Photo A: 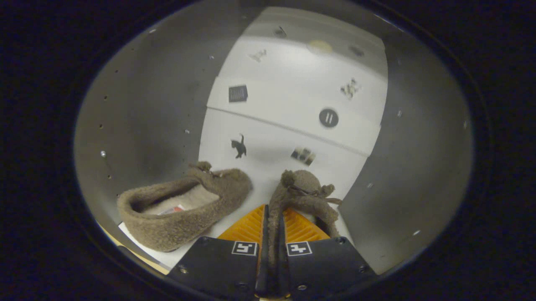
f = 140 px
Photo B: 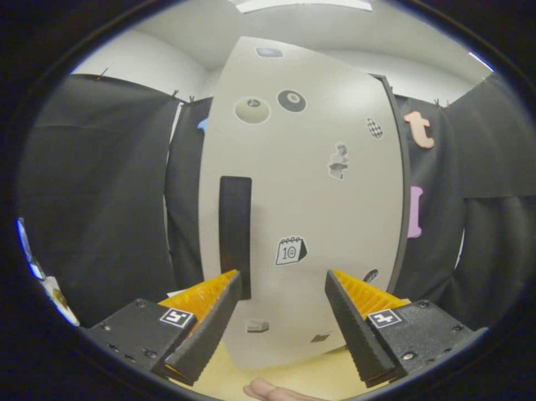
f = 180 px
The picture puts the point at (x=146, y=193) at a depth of 91.6 centimeters.
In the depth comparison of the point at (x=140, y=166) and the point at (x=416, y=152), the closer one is the point at (x=416, y=152).
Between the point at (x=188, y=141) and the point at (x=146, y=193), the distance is 46.3 centimeters.
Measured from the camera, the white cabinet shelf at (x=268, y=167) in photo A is 26.0 centimeters away.
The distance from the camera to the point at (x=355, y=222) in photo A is 19.6 centimeters.
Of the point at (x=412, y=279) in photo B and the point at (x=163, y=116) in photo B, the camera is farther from the point at (x=163, y=116) in photo B.
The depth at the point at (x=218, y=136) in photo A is 25.0 centimeters.
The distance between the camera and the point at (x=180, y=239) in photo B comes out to 102.2 centimeters.
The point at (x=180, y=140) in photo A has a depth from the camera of 19.5 centimeters.
